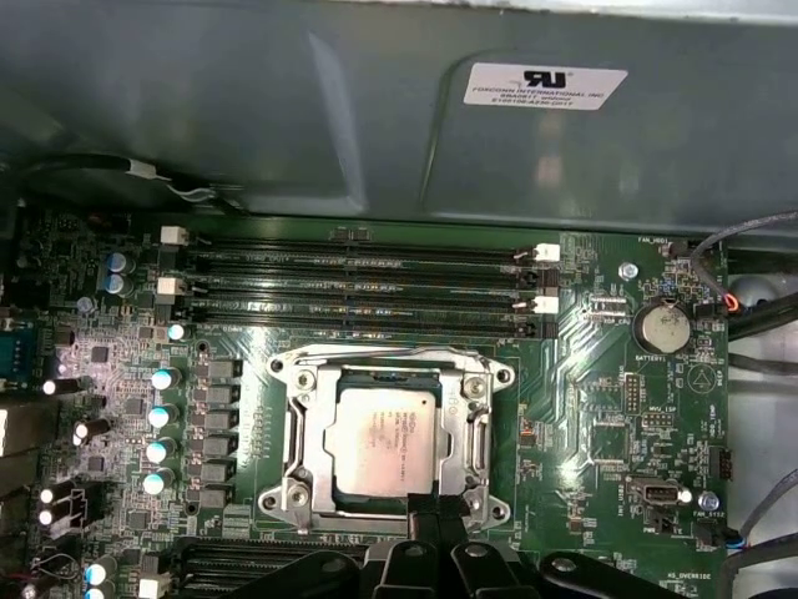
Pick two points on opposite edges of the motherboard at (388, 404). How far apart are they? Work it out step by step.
Actual size ≈ 28.6 cm
Edge pixels: (8, 404), (726, 404)
Size in pixels = 726 - 8 = 718 px
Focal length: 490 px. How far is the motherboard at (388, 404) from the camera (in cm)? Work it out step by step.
Distance from the camera = focal length * actual size / size in pixels = 490 * 28.6 / 718 = 19.5 cm
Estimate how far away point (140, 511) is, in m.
0.201
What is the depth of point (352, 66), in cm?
9.8
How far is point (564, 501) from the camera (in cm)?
20.3
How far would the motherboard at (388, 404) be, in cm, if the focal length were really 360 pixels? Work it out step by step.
Distance from the camera = focal length * actual size / size in pixels = 360 * 28.6 / 718 = 14.3 cm
